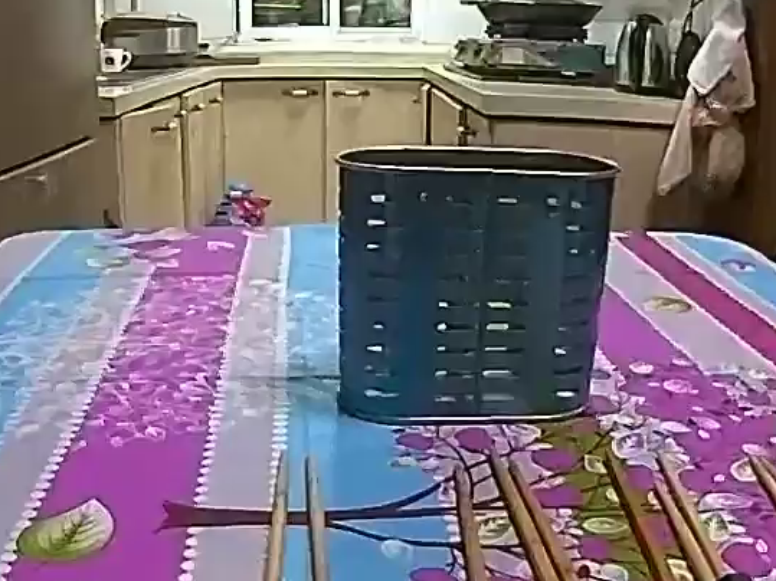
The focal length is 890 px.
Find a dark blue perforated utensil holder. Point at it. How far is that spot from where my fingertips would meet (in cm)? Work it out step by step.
Where the fingertips would meet: at (325, 555), depth ≈ 13.1 cm
Dark blue perforated utensil holder: at (470, 256), depth ≈ 45.4 cm
Ahead = object depth − fingertip depth = 45.4 − 13.1 = 32.3 cm
Right of the fingertips ≈ 7.4 cm
Down from the fingertips ≈ -7.0 cm
Total distance = √(ahead² + right² + down²) = √(32.3² + 7.4² + (-7.0)²) = 33.9 cm
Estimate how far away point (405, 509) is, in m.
0.403
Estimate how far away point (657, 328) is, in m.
0.627
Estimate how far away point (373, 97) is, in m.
3.269
